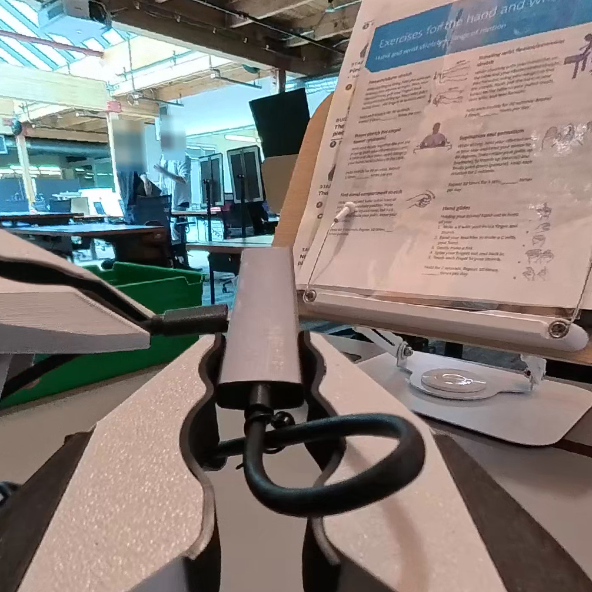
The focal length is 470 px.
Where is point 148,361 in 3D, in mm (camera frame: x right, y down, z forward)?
(-178, 84, 547)

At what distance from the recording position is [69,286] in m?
0.139

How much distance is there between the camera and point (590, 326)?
322 mm

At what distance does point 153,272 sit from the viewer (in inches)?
25.88

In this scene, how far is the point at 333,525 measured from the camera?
0.230 feet

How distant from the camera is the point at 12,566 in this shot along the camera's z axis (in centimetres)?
5.9

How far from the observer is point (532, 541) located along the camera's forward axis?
0.227ft

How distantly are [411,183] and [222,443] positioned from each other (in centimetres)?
36.1

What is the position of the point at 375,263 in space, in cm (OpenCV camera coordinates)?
(6.4, -2.0, 41.3)

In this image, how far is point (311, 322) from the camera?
2629mm

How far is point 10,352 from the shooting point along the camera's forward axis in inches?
4.97

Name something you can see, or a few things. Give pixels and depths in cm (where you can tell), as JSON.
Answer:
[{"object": "plug", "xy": [192, 321], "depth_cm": 14.9}, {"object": "slim grey hub", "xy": [262, 305], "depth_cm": 14.8}, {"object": "green bin", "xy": [136, 280]}]
